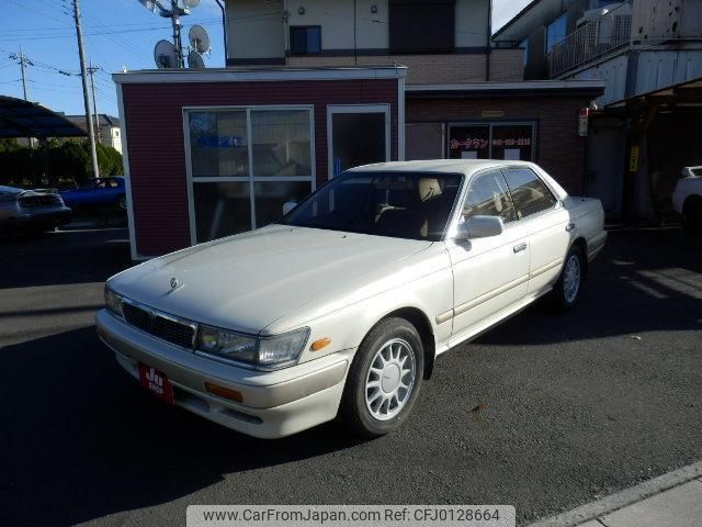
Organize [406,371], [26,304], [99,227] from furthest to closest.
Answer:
[99,227]
[26,304]
[406,371]

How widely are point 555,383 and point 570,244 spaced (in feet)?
5.70

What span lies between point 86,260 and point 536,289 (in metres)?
7.57

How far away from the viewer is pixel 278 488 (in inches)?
105

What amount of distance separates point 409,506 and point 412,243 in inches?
64.4

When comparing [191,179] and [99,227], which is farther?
[99,227]

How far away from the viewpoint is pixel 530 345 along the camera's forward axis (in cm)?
454

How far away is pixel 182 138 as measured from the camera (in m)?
8.26

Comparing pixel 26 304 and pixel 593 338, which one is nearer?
pixel 593 338

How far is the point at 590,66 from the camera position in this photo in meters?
16.4

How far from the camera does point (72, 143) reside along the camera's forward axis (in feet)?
94.1

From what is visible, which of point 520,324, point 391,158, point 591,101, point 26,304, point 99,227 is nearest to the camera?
point 520,324

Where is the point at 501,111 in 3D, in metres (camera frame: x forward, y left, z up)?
(11.65, -3.34, 3.37)

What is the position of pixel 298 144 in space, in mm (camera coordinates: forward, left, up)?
(8367, 830, 1895)

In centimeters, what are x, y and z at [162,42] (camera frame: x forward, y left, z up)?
(1027, 368, 432)

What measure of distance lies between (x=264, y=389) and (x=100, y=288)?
17.6 ft

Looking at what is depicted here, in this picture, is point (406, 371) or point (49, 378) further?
point (49, 378)

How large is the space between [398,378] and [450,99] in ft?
31.8

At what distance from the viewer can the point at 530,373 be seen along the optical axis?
13.1 feet

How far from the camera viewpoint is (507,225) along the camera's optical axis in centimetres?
414

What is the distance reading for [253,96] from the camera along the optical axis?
815cm

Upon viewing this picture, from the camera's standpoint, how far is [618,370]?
13.1 ft

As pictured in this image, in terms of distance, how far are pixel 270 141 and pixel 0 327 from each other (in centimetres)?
458
